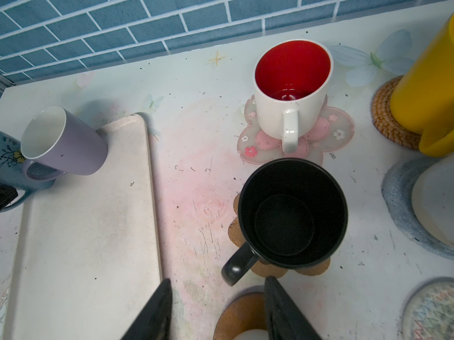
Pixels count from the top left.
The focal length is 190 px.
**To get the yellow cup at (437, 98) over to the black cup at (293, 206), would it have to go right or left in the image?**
left

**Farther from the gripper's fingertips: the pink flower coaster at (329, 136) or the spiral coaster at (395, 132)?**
the spiral coaster

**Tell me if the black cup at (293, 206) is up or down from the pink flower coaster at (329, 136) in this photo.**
down

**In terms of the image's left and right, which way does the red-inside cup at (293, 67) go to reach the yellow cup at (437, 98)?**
right

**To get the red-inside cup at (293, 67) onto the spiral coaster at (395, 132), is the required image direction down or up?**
down

